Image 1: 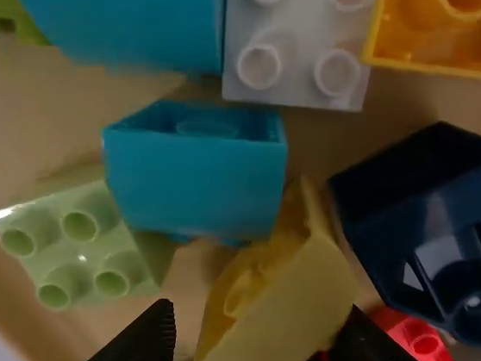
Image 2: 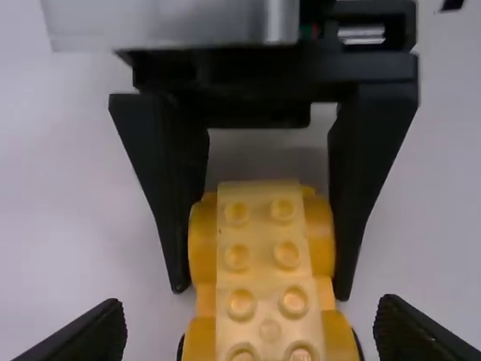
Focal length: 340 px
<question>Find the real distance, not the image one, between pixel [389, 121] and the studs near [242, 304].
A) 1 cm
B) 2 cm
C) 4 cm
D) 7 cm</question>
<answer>D)</answer>
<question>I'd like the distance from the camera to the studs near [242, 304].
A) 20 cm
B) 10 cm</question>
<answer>B)</answer>
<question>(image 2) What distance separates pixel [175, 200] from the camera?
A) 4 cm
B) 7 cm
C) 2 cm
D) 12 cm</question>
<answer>D)</answer>
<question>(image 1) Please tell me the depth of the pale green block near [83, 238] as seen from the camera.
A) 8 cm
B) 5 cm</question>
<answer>A)</answer>
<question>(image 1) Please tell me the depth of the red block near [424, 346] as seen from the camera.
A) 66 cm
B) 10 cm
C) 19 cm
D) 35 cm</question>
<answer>B)</answer>
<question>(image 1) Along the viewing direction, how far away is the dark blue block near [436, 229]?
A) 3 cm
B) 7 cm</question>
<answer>B)</answer>
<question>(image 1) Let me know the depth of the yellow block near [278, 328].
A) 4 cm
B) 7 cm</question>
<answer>B)</answer>
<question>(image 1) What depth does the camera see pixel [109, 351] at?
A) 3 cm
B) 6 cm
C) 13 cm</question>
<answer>B)</answer>
